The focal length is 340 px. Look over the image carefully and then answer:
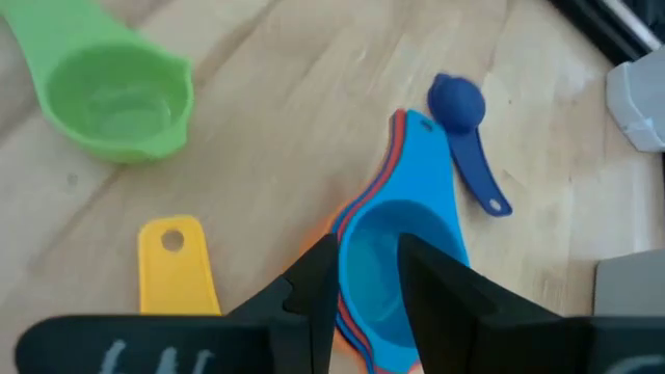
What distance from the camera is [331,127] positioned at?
0.763ft

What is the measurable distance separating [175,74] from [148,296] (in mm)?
108

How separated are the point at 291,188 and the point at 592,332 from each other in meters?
0.180

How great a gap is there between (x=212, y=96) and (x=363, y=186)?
0.111 meters

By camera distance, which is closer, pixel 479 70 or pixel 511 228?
pixel 511 228

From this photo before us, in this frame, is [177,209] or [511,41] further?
[511,41]

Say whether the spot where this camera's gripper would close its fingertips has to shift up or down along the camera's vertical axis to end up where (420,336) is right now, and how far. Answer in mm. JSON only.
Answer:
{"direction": "down", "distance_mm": 19}

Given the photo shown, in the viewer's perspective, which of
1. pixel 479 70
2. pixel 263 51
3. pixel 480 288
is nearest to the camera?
pixel 480 288

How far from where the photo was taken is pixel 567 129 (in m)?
0.365

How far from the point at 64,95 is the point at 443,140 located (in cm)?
19.2

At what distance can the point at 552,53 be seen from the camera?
40.0cm

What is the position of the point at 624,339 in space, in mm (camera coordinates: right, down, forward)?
(30, 16, 35)

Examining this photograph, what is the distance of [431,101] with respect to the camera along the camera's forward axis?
28.1 centimetres

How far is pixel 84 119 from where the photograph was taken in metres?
0.159

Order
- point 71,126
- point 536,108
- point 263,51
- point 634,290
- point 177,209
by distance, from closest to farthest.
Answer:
1. point 71,126
2. point 177,209
3. point 263,51
4. point 634,290
5. point 536,108

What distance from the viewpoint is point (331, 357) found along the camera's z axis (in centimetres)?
18.6

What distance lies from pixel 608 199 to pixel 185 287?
0.417m

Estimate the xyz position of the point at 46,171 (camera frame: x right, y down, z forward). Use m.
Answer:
(-0.134, -0.008, 0.155)

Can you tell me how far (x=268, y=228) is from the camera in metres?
0.192

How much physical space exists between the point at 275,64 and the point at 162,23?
2.80 inches

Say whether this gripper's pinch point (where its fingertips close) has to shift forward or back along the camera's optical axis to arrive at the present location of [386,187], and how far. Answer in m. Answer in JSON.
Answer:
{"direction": "forward", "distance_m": 0.051}

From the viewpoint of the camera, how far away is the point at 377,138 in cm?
24.7

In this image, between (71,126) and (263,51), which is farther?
(263,51)

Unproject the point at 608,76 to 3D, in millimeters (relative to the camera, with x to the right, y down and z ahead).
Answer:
(359, -147, 436)

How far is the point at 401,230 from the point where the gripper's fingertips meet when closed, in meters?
0.076

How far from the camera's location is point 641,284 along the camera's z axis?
10.55 inches

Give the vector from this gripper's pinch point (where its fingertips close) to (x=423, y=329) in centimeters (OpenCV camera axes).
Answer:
(1.1, 1.6, -2.7)
